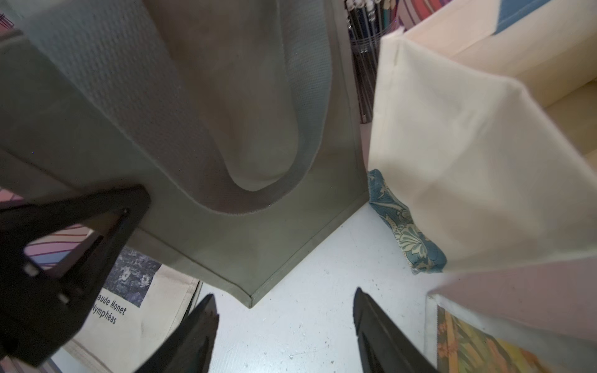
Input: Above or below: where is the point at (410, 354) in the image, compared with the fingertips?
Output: below
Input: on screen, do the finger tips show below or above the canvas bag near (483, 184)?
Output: below
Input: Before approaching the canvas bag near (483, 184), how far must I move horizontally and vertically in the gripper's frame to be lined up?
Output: right 11.3 centimeters; up 3.5 centimeters
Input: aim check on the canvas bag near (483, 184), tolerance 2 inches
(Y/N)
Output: N
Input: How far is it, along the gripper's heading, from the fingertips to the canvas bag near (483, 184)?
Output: approximately 4.7 centimeters
